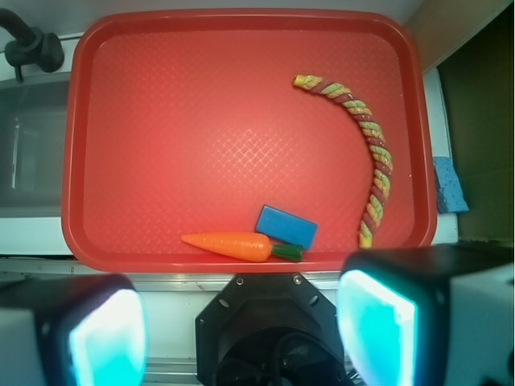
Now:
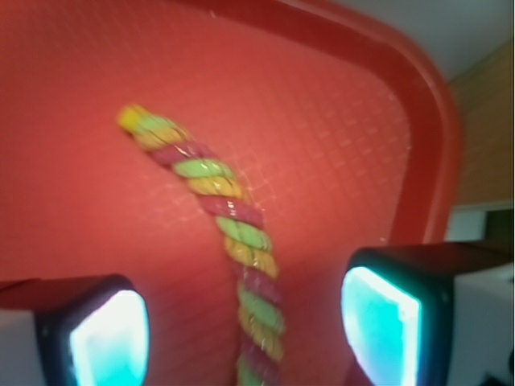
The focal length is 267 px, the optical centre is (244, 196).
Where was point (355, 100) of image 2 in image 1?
[369, 47]
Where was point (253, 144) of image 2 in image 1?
[340, 77]
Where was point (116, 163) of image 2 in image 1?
[296, 101]
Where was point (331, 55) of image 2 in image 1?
[353, 32]
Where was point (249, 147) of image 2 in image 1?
[339, 79]
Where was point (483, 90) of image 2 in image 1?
[418, 24]
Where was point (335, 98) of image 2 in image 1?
[362, 49]
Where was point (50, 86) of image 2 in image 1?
[256, 82]
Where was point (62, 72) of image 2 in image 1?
[258, 75]
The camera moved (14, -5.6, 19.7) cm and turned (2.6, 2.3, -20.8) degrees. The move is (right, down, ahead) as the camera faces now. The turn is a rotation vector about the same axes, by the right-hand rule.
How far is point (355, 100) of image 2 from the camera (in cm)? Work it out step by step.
In image 1: (369, 47)
Lens distortion: too large to triangulate
Estimated depth ≈ 13.6 cm
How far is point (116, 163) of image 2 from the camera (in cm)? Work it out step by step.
In image 1: (296, 101)
Lens distortion: small
Corrected for the turn = (296, 101) rotated by (-2.6, -2.3, 20.8) degrees = (312, 137)
Parallax in x = 312 - 116 = 196 px
Pixels from centre = 312 - 244 = 68 px
Depth = (focal length * move right - pixels from centre * move ahead) / parallax = (267 * 14 - 68 * 19.7) / 196 = (3738 - 1339.6) / 196 = 2398.4 / 196 = 12.2 cm
